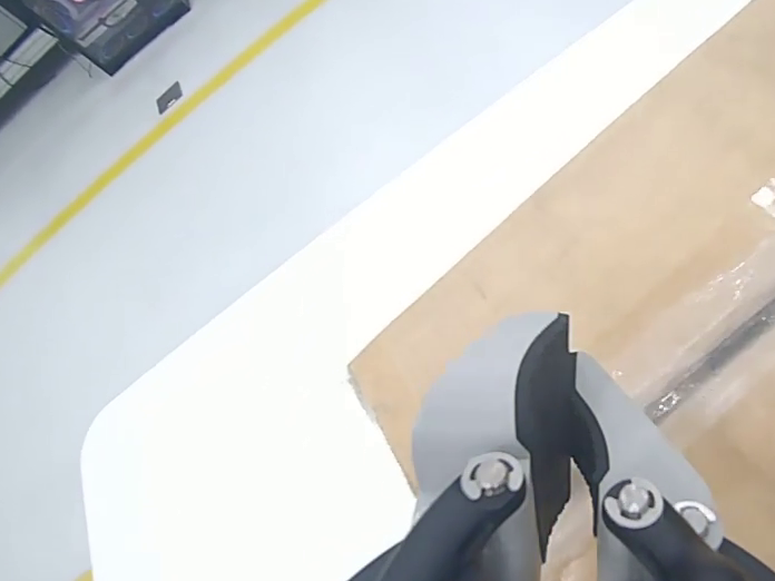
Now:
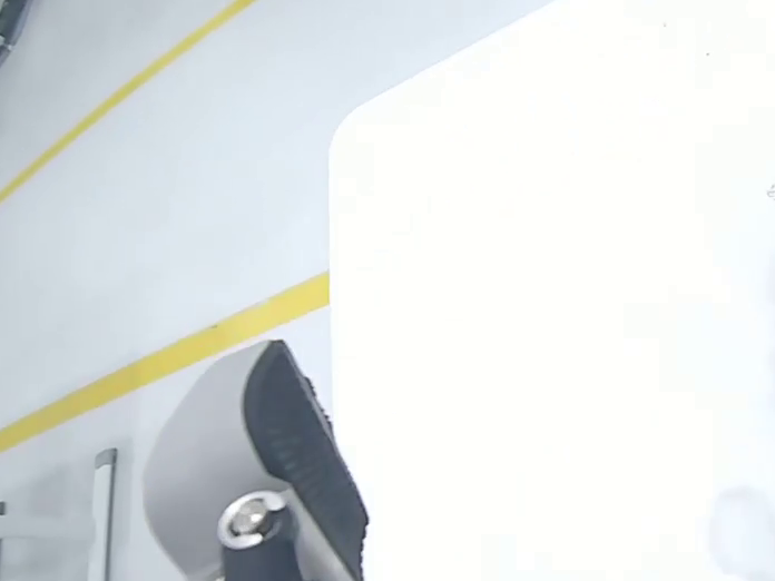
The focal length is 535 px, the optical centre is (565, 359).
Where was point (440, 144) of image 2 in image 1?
[182, 439]
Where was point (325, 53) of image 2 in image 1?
[128, 281]
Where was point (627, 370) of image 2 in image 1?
out of view
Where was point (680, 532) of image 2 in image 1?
out of view
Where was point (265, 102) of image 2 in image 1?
[73, 342]
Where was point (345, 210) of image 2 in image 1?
[103, 526]
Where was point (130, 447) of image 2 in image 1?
out of view
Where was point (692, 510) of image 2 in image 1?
out of view
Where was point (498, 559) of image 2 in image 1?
out of view
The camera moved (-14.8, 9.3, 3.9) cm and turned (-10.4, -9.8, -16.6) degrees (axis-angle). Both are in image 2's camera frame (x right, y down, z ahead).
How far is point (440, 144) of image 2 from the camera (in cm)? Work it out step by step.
In image 1: (182, 439)
Lens distortion: too large to triangulate
Depth by eye ≈ 50.2 cm
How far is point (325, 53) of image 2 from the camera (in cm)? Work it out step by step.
In image 1: (128, 281)
Lens distortion: too large to triangulate
Depth by eye ≈ 166.5 cm
